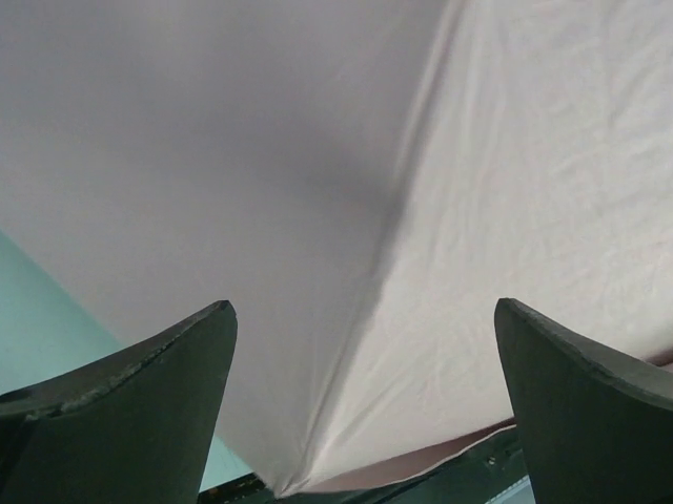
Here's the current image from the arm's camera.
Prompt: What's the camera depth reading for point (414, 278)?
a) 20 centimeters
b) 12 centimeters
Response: a

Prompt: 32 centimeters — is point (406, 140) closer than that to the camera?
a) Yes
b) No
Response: a

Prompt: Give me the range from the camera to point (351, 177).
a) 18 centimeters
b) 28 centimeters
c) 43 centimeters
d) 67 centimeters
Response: a

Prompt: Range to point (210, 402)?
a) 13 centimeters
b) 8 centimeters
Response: a

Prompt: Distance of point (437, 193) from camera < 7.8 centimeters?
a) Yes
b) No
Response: b

